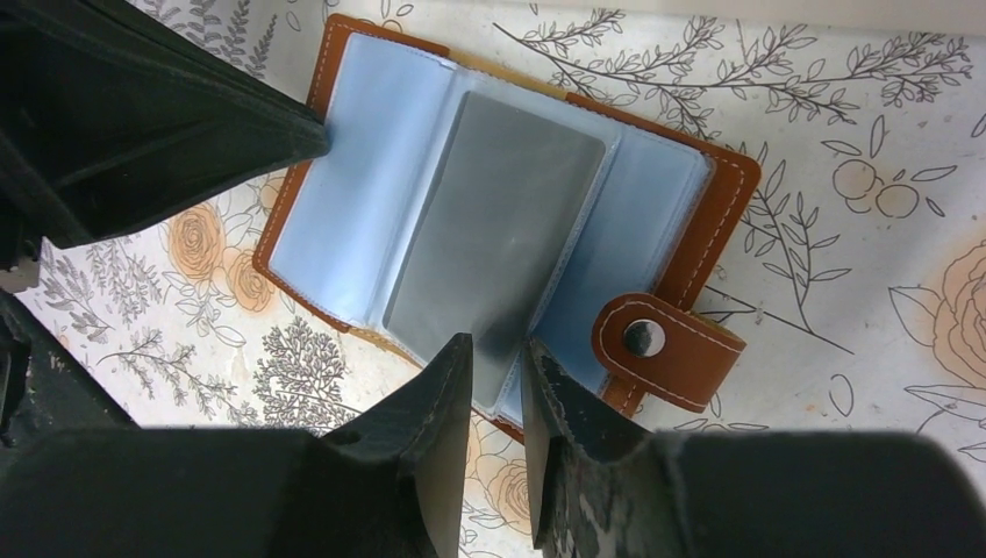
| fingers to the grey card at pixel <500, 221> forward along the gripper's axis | 31 millimetres |
